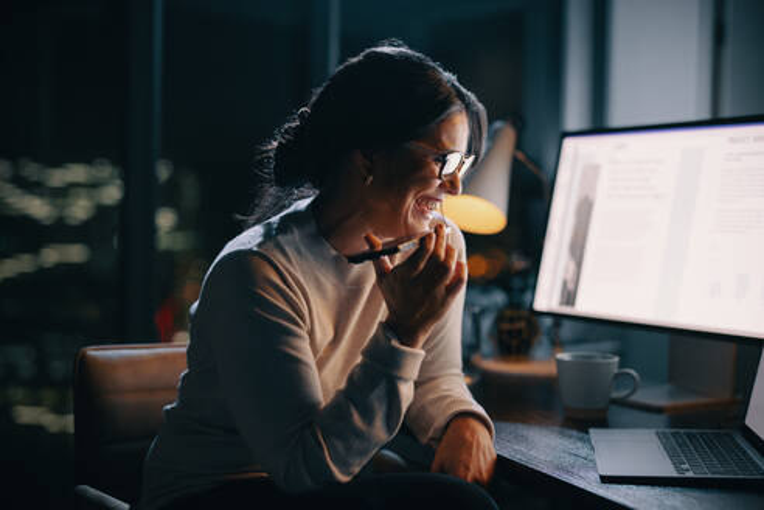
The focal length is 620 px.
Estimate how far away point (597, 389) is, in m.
1.061
